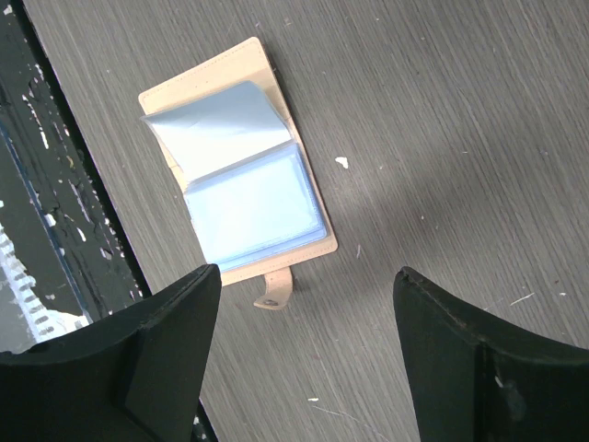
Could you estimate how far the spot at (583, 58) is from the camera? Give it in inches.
9.2

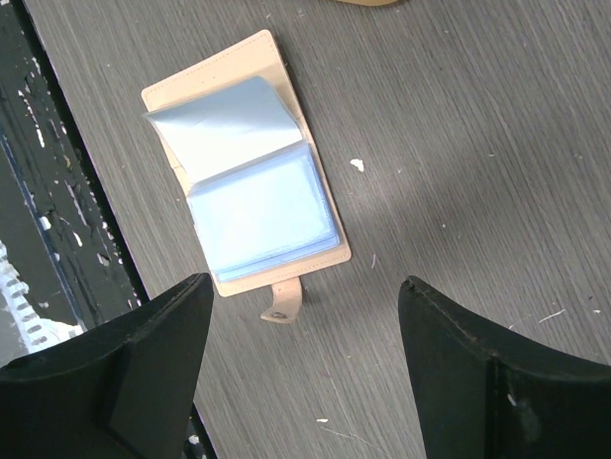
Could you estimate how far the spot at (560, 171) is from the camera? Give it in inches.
9.8

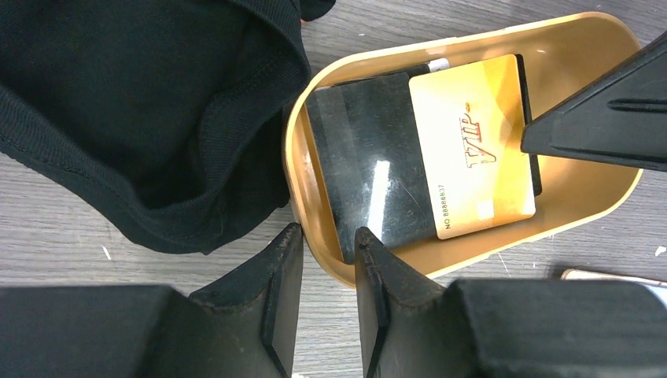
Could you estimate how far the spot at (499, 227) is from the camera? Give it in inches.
7.2

